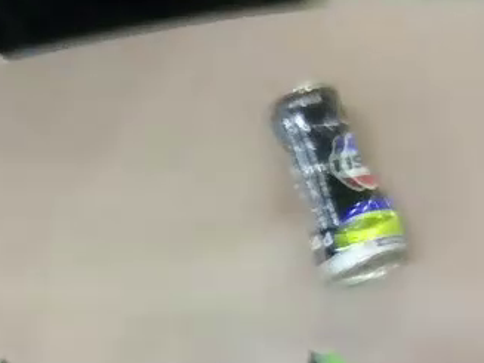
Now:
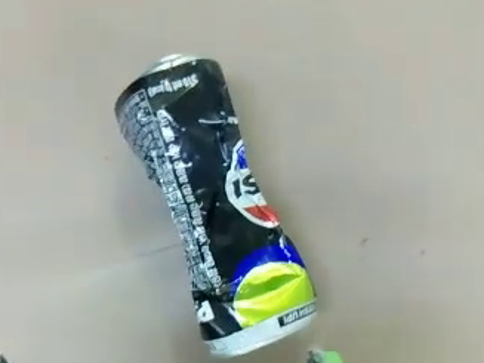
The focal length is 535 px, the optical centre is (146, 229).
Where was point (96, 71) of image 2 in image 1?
[260, 108]
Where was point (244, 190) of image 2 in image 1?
[354, 165]
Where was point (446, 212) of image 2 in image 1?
out of view
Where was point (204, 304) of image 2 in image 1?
[327, 234]
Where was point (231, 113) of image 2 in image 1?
[344, 118]
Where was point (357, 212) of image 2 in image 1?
[441, 192]
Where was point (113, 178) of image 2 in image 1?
[271, 177]
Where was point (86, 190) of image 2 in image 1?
[253, 185]
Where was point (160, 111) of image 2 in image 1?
[297, 119]
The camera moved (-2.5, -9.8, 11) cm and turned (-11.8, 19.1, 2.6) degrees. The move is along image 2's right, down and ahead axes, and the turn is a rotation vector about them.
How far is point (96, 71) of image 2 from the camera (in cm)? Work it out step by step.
In image 1: (260, 108)
Lens distortion: small
With the camera's turn undone = (260, 108) rotated by (11.8, -19.1, -2.6) degrees = (72, -15)
Parallax in y = -15 − 71 = -86 px
Pixels from centre = -15 − 229 = -244 px
Depth = (focal length × move down − pixels from centre × move ahead) / parallax = (535 × (-9.8) − (-244) × 11) / (-86) = (-5243 − (-2684)) / (-86) = -2559 / (-86) = 29.8 cm
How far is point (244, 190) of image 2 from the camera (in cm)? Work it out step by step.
In image 1: (354, 165)
Lens distortion: too large to triangulate
Depth by eye ≈ 23.0 cm
